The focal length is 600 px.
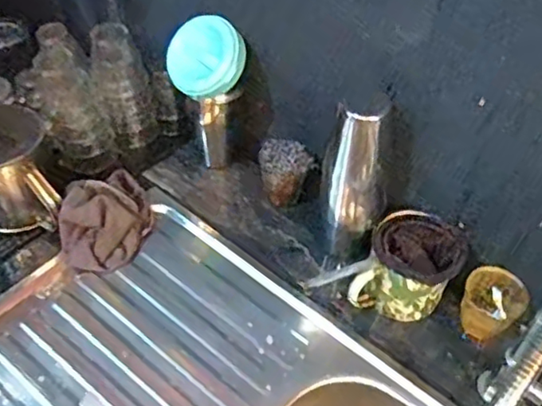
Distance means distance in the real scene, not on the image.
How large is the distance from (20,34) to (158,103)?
23.6 cm

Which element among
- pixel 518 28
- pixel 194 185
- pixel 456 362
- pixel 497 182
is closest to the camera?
pixel 518 28

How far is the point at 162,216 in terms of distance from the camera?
0.854 meters

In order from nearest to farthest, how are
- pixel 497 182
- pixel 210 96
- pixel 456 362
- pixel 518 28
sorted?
pixel 518 28 < pixel 497 182 < pixel 456 362 < pixel 210 96

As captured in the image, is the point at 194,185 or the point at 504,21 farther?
the point at 194,185

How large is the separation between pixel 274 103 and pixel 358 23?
0.193 meters

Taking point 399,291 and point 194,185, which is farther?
point 194,185

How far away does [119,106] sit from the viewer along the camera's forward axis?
0.832 meters

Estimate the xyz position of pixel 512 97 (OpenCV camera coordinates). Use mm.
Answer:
(242, -106, 587)

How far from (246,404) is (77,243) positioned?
0.963ft

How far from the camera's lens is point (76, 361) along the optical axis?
0.706m

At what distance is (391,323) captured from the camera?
765 millimetres

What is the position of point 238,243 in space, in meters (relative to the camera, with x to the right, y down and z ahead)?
(-0.045, 0.056, 0.855)

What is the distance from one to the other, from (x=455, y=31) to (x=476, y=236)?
253 millimetres

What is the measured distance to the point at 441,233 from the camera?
0.738 metres

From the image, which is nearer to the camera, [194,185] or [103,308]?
[103,308]

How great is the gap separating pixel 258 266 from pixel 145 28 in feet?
1.235

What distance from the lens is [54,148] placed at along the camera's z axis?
2.684ft

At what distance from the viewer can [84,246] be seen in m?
0.781

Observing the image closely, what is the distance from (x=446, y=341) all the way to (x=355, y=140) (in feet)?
0.916

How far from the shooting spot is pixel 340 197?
74.3 centimetres

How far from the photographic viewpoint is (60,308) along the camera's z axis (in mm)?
751

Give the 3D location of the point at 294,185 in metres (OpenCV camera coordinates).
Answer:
(0.032, -0.023, 0.821)
